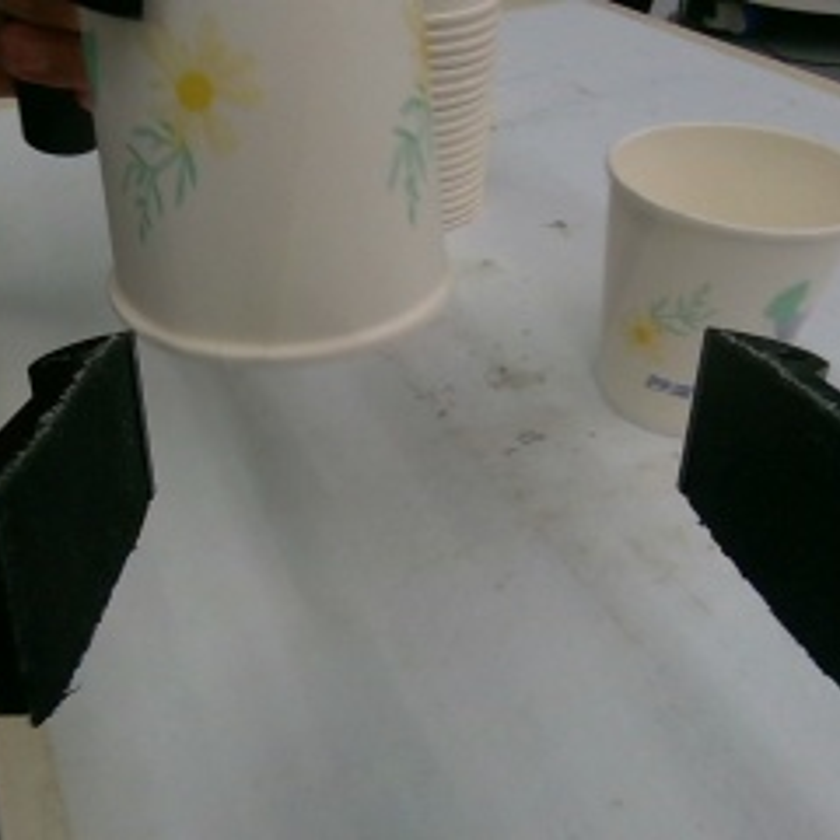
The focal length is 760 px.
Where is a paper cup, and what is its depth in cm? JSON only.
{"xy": [260, 96], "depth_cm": 11.7}
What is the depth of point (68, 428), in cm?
8.6
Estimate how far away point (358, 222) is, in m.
0.129
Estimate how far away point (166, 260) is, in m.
0.134
